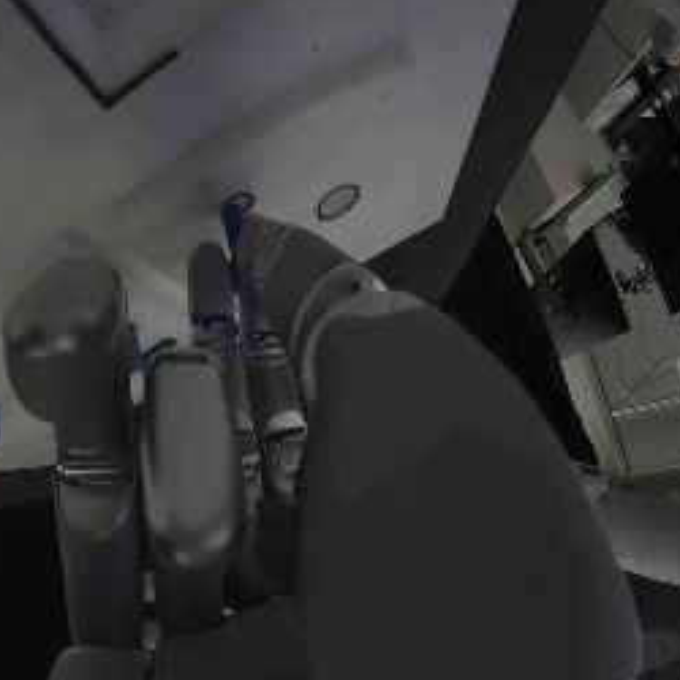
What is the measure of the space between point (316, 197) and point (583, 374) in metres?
3.972

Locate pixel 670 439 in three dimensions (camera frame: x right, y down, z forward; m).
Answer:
(3.167, 0.692, 2.584)

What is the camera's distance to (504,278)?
51.86 inches

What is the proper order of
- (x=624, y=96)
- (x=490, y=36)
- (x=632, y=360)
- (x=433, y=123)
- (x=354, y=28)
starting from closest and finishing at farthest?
(x=354, y=28) → (x=490, y=36) → (x=433, y=123) → (x=624, y=96) → (x=632, y=360)

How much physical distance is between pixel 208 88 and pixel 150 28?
3.7 cm

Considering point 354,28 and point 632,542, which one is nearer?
point 354,28

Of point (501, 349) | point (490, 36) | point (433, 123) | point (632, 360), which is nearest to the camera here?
point (490, 36)

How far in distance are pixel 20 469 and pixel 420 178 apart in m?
0.366

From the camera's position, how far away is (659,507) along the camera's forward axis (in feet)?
1.166

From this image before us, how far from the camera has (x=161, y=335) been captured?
0.186 m

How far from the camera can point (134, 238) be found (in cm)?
11.9

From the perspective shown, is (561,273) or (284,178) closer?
(284,178)

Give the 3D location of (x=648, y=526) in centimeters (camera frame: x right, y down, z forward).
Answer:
(41.1, 18.9, 35.4)

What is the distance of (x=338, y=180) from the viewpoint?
0.154m

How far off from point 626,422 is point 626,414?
88 millimetres

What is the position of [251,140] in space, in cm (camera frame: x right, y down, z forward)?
(-2.8, -5.2, 11.0)

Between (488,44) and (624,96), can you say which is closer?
(488,44)

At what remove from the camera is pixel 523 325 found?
50.99 inches

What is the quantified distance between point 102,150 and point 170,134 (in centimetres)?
2.0

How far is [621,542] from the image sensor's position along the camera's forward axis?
379 mm

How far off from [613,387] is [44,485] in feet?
14.265

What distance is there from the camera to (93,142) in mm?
82

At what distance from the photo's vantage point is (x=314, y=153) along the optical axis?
5.15 inches
